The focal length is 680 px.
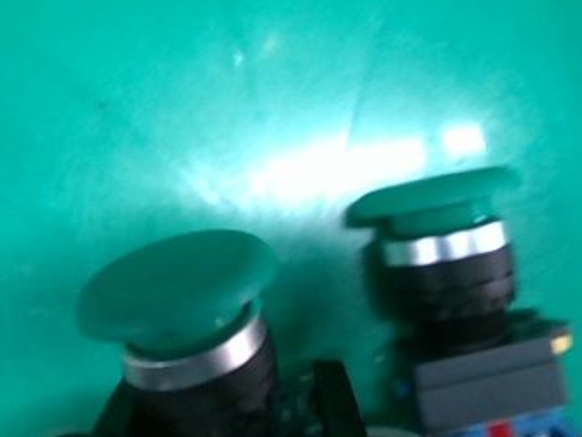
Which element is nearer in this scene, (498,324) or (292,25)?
(498,324)

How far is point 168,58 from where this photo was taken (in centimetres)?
18.2

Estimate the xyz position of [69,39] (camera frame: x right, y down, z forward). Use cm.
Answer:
(-6.1, -4.9, 18.2)

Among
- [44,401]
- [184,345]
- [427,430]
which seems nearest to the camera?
[184,345]

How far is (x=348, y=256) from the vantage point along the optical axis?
7.14 inches

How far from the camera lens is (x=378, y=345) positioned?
181 millimetres

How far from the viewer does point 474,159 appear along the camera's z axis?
182 millimetres

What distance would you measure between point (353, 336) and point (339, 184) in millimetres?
40

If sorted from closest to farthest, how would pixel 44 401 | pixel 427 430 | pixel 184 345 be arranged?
1. pixel 184 345
2. pixel 427 430
3. pixel 44 401

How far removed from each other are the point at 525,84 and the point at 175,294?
0.11 m

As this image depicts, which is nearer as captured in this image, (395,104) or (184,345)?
(184,345)

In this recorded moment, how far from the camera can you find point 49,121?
18.2cm

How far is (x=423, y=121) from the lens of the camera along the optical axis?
7.17 inches

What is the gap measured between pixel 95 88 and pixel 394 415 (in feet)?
0.39

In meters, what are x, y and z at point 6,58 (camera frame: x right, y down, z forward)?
(-0.079, -0.044, 0.182)

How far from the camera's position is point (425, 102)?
18.2 centimetres

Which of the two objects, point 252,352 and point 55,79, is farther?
point 55,79

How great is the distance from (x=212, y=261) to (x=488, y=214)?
71 mm

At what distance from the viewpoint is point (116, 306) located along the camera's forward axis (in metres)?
0.13

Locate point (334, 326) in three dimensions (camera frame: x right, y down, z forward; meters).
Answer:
(0.011, 0.028, 0.181)

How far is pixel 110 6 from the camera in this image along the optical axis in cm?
18.2

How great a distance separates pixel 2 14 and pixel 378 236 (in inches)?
4.73
